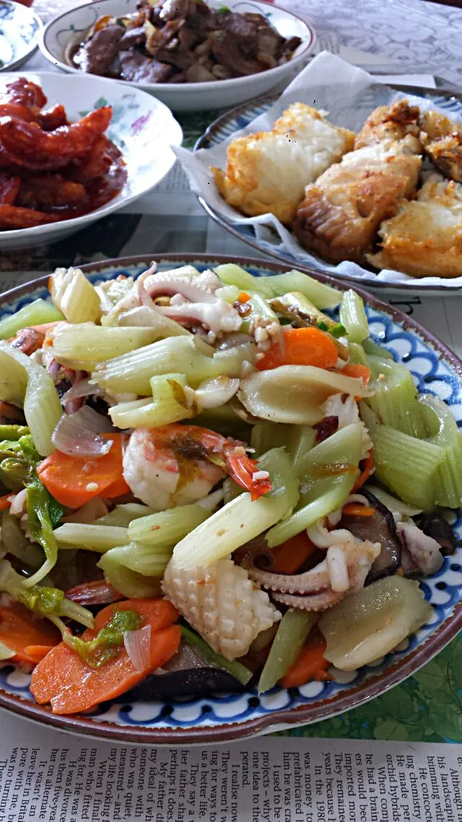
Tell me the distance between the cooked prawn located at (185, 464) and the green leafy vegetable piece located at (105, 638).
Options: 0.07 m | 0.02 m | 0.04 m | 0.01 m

0.07 m

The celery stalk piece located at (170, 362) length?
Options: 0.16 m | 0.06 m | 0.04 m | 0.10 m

0.06 m

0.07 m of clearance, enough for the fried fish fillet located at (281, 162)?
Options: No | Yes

Yes

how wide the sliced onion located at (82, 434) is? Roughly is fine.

0.02 m.

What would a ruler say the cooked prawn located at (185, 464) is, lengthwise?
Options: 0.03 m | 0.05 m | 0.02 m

0.05 m

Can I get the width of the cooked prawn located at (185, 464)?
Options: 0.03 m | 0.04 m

0.03 m

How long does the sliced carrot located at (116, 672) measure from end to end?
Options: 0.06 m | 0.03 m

0.06 m

